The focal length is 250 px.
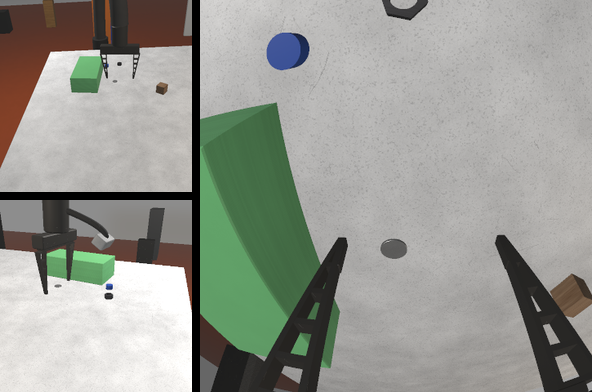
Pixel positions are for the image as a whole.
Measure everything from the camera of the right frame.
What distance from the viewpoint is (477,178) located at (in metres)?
0.144

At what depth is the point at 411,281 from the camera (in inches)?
7.82

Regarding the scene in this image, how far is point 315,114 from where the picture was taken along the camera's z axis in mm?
125

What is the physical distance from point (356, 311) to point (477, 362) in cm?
25.2

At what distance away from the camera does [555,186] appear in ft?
0.474

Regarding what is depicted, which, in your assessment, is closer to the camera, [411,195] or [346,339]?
[411,195]

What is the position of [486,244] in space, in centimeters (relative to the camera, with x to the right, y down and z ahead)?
(6.7, 3.6, 17.4)

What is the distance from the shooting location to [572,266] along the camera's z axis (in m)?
0.191

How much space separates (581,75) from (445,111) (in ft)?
0.284

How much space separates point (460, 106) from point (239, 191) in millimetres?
113

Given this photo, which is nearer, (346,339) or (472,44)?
(472,44)

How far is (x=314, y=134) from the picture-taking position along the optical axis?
0.132 metres

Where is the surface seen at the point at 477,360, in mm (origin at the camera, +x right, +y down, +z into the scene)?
(127, 263, 320)

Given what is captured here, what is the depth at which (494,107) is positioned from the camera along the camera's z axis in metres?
0.120

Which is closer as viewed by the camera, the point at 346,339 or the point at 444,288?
the point at 444,288

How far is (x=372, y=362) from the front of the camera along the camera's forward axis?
0.319m

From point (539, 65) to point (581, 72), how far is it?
0.030m
